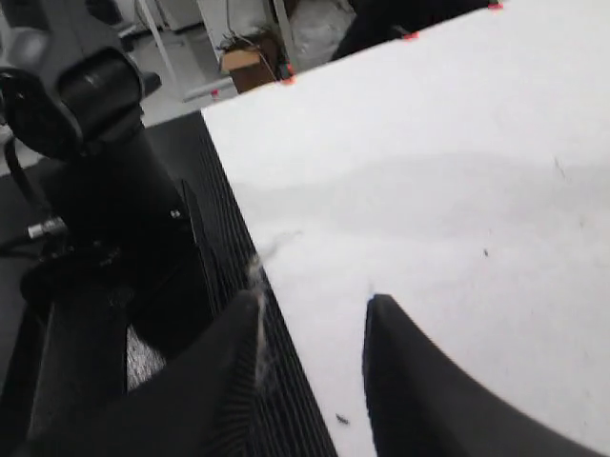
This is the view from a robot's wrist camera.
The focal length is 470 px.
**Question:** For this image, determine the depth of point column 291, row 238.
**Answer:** 37 cm

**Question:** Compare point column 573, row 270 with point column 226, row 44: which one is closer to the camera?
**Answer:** Point column 573, row 270

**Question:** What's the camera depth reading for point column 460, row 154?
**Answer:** 41 cm

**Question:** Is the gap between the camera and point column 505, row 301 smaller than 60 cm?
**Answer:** Yes

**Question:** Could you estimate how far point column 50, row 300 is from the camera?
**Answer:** 38 cm

